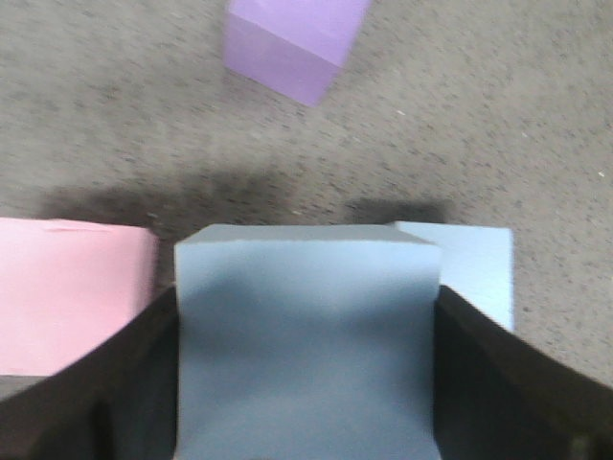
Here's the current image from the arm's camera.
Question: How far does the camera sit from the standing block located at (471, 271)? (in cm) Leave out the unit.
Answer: 22.2

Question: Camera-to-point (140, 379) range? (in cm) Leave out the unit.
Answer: 8.0

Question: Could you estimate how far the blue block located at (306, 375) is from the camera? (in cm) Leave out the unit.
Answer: 10.3

